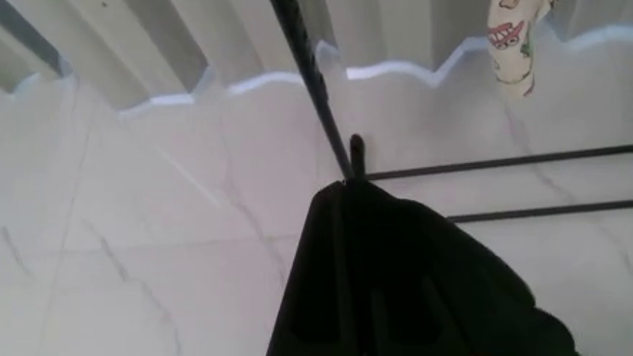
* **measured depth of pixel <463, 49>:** 1.34 m
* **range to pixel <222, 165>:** 1.34 m
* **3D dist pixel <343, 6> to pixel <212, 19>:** 0.34 m
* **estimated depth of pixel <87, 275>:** 1.26 m
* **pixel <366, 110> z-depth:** 1.33 m
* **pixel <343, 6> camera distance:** 1.24 m
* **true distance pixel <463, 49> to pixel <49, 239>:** 1.31 m
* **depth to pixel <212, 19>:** 1.24 m
